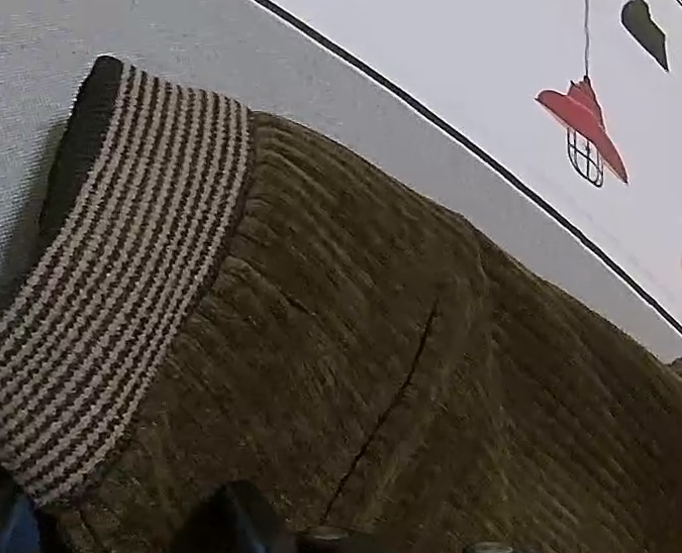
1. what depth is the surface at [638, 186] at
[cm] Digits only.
41.8
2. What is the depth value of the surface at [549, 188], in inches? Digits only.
14.2
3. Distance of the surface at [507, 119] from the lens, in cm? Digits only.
35.4
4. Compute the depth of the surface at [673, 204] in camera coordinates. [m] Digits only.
0.442
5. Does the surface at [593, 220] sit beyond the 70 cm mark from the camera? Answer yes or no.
No
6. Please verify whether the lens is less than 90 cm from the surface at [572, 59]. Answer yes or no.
Yes
